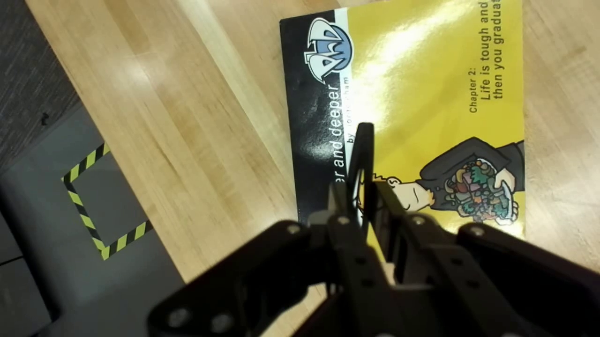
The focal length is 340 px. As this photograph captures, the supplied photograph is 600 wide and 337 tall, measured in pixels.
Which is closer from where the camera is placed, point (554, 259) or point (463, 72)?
point (554, 259)

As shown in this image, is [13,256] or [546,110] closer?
[546,110]

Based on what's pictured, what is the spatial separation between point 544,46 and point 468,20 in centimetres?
6.2

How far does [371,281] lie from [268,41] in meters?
0.29

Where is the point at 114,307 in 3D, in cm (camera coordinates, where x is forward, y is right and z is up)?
(182.0, -98.6, -73.6)

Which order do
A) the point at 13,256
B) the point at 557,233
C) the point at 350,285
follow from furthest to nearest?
the point at 13,256 → the point at 557,233 → the point at 350,285

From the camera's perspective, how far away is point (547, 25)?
0.863 feet

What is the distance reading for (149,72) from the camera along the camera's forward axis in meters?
0.38

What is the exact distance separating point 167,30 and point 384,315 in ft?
1.24

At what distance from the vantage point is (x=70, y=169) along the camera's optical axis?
1784 mm

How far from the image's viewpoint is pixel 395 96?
0.959 feet

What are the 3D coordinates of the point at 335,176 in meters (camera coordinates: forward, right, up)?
(0.316, 0.032, -0.008)

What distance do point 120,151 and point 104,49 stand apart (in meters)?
0.12

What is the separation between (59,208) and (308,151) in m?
2.02

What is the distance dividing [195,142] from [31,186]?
2.04 meters

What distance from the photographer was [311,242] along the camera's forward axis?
0.12m

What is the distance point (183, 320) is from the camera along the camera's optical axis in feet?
0.26

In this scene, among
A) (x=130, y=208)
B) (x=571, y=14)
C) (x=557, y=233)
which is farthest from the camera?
(x=130, y=208)

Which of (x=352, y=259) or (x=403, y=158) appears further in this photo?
(x=403, y=158)

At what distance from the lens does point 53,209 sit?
1.86 m

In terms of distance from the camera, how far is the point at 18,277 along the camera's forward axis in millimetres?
1796

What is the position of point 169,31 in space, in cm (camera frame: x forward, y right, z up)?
(36.4, -13.9, 14.5)

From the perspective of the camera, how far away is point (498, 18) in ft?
0.86
